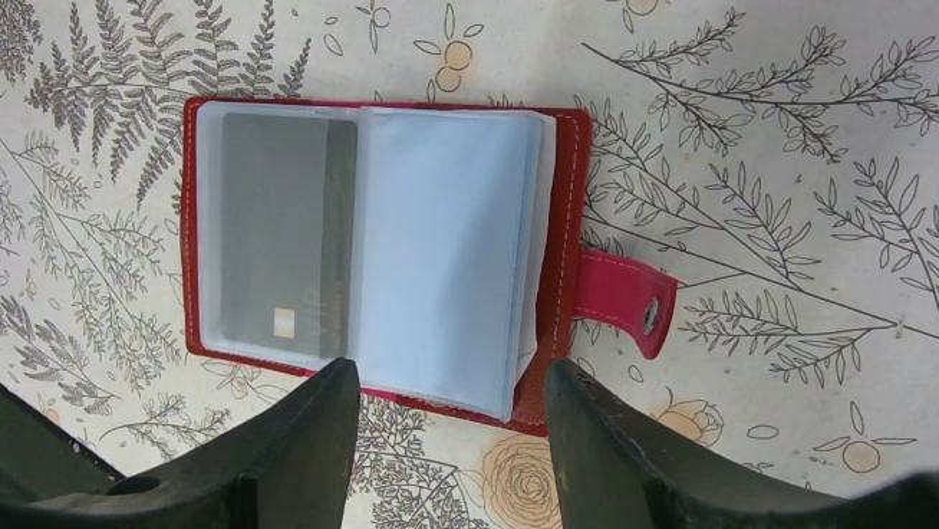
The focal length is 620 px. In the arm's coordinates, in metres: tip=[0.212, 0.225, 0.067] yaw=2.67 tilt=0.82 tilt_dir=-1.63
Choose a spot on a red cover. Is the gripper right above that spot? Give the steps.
Red cover: pixel (560, 266)
Where the gripper would land: (517, 331)
Gap right in the image ≈ 0.012 m
Gap up in the image ≈ 0.021 m
Image right, in the arm's axes = (cos(yaw), sin(yaw)) = (cos(2.67), sin(2.67)) = (-0.891, 0.454)
Image up, in the arm's axes = (-sin(yaw), cos(yaw)) = (-0.454, -0.891)
Move = gap right · image right + gap up · image up = 0.012 · (-0.891, 0.454) + 0.021 · (-0.454, -0.891) = (-0.020, -0.013) m
Goal = tip + move = (0.212, 0.225) + (-0.020, -0.013) = (0.192, 0.212) m
Distance to move = √((-0.020)² + (-0.013)²) = 0.024 m
Lined up (within 0.02 m)? 0.024 ≥ 0.02, so no
